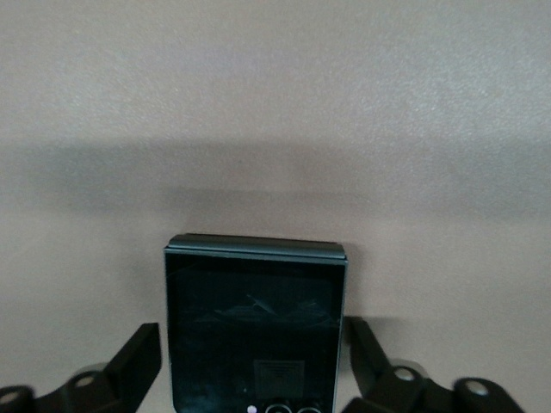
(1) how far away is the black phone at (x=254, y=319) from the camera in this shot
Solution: ~13.0cm
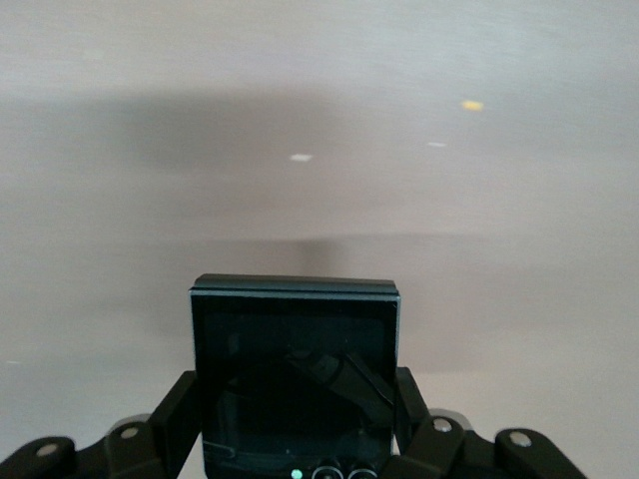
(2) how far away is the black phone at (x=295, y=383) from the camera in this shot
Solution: ~13.5cm
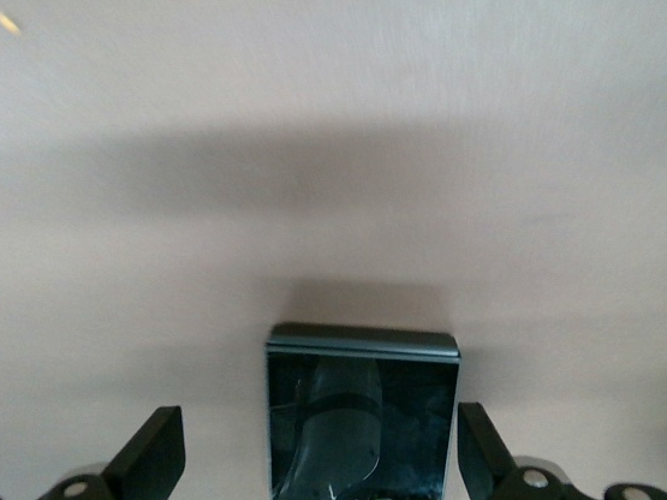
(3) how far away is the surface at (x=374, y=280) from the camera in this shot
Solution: ~17.7cm
